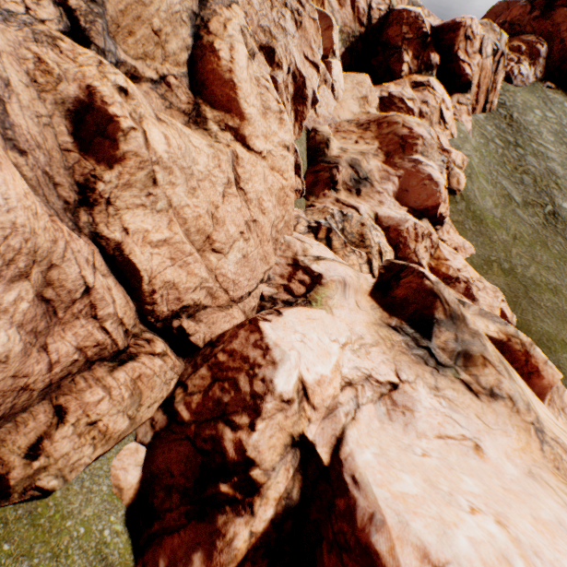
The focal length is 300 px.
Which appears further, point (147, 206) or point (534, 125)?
point (534, 125)

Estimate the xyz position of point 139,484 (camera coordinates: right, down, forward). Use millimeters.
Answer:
(-2564, 3590, 5264)

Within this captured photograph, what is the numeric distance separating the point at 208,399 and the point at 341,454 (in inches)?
104

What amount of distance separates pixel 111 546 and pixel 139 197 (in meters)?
5.96

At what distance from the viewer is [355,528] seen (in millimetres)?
3843

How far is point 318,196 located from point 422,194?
15.6 feet

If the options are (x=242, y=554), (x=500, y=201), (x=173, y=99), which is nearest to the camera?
(x=242, y=554)

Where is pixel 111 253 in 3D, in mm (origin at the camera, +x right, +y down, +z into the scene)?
(-3234, -571, 5576)

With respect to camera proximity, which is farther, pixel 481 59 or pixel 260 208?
pixel 481 59

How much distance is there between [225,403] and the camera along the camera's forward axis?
5.46 m

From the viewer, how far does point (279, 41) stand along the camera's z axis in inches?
431

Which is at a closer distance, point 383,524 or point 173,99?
point 383,524

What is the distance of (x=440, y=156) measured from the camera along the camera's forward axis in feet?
47.9

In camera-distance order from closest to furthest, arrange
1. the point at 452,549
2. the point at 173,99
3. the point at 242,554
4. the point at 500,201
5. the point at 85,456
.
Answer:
1. the point at 452,549
2. the point at 242,554
3. the point at 85,456
4. the point at 173,99
5. the point at 500,201

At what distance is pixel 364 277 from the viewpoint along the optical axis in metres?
10.5

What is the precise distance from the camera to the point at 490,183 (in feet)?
65.9

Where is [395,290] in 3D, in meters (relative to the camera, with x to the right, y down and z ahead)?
(3.96, 0.26, 10.43)

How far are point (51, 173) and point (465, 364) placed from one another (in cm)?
1058

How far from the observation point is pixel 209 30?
7.13 metres

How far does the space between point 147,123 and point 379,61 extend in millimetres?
23437

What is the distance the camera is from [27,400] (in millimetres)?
4602

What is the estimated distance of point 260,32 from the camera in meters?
10.7

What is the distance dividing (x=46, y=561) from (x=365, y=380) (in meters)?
6.17
